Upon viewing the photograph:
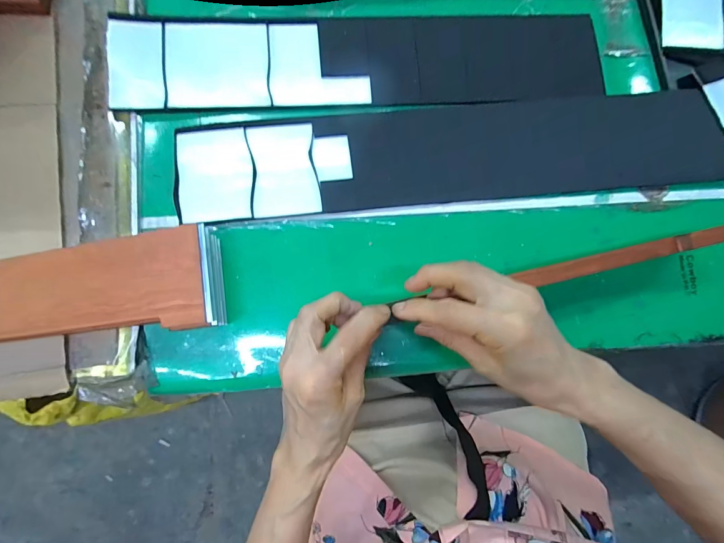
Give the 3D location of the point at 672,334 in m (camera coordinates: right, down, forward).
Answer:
(0.312, 0.063, 0.362)

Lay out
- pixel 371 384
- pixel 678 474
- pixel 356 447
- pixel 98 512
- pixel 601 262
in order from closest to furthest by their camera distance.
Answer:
pixel 678 474
pixel 601 262
pixel 356 447
pixel 371 384
pixel 98 512

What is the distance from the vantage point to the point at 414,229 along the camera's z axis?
13.53 inches

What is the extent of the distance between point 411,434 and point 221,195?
0.336 meters

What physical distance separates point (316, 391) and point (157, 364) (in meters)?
0.173

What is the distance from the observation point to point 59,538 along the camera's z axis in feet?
2.831

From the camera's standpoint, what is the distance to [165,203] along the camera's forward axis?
32.7 centimetres

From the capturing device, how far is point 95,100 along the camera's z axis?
1.106 feet

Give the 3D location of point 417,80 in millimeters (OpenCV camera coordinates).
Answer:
(56, -194, 364)

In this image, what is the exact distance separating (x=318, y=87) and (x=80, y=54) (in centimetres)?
22.8

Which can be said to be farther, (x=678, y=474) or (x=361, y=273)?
(x=361, y=273)

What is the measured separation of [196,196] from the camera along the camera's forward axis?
0.329 meters

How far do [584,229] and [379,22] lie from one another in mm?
298

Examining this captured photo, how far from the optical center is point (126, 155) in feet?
1.091

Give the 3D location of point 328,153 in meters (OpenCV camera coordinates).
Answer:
(-0.032, -0.113, 0.343)

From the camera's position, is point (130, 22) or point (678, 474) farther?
point (130, 22)

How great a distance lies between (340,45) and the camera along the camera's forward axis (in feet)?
1.190

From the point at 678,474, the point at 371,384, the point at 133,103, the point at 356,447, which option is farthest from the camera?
the point at 371,384

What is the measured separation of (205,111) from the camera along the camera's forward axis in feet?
1.121

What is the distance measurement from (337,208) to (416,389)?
0.263 metres

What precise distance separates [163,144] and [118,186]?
57 millimetres

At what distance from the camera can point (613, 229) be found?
0.367m

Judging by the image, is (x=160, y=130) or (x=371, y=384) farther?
(x=371, y=384)
